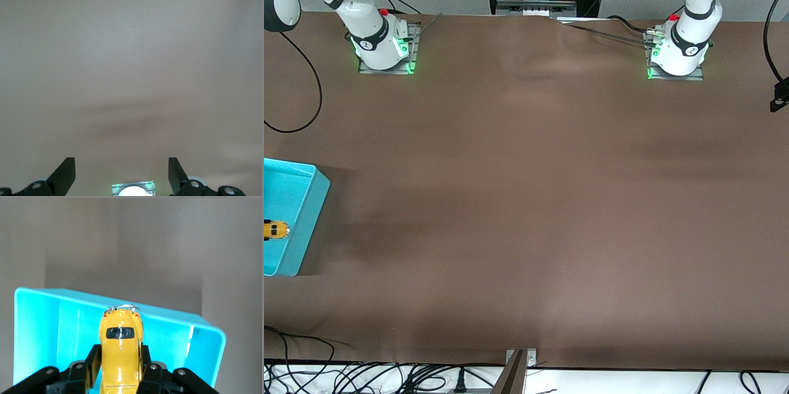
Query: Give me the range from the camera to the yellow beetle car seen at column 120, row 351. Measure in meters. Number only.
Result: 0.151
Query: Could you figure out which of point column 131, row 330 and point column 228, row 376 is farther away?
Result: point column 228, row 376
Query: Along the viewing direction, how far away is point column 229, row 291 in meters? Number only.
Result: 0.272
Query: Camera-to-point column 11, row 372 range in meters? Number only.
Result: 0.440
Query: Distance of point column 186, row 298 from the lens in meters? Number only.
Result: 0.291
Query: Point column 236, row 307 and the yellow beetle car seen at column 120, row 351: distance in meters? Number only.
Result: 0.230
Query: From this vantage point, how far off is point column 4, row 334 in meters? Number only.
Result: 0.425
